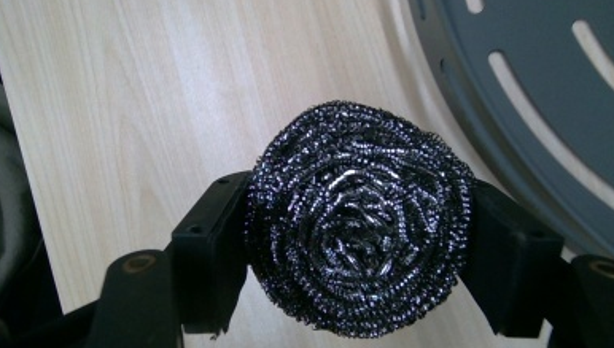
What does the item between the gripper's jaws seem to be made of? Coiled metal strands
For point x=78, y=164 and the steel-wool scourer at x=357, y=247, which is farther from the camera? Return JSON. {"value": "point x=78, y=164"}
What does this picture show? A black gripper holds a round, shiny metallic scourer above a light wood-look surface, with a dark grey slotted object at the upper right.
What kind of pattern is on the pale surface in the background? It has a light wood-grain pattern.
I want to know how far the steel-wool scourer at x=357, y=247 is from point x=563, y=107. Use centimeters. Return JSON. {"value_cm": 15.7}
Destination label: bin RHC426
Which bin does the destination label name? The label names bin RHC426.
